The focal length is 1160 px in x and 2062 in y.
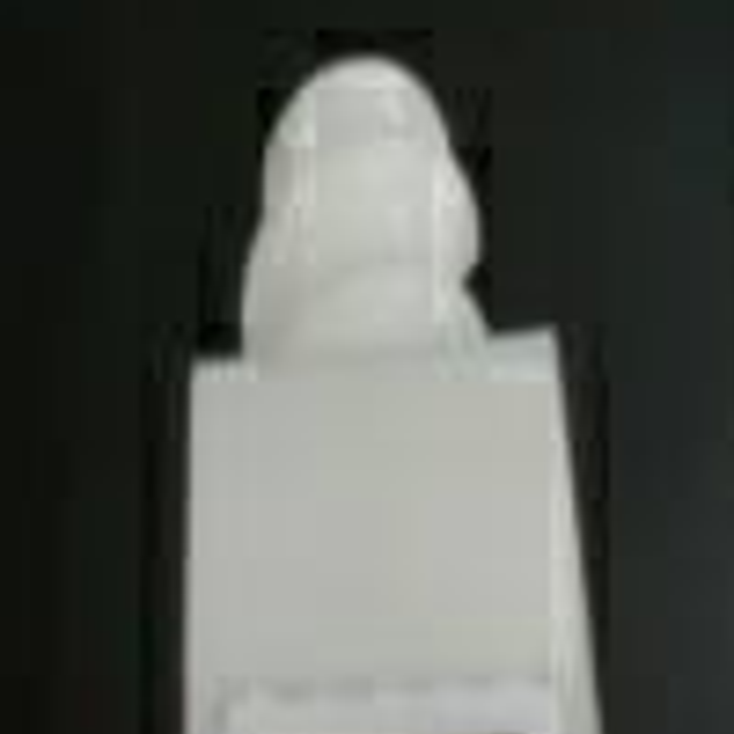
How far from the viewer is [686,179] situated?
206 millimetres

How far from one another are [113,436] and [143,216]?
2.3cm

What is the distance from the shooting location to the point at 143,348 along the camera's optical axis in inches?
7.70

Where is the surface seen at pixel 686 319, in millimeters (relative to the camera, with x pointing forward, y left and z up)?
(201, -54, 4)

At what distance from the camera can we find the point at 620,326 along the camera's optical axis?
20.0cm

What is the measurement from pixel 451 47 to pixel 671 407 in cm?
5.3

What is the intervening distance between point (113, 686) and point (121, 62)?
63mm

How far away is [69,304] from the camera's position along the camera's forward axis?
196mm

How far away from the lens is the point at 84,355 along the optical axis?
19.5cm

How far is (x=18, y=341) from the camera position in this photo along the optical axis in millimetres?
195

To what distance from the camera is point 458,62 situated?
209 millimetres

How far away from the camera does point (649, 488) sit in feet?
0.64

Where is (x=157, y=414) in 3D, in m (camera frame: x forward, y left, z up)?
(0.193, 0.035, -0.004)

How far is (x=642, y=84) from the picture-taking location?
0.689 feet

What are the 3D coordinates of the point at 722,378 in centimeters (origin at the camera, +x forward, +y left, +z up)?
(19.9, -6.0, -0.1)
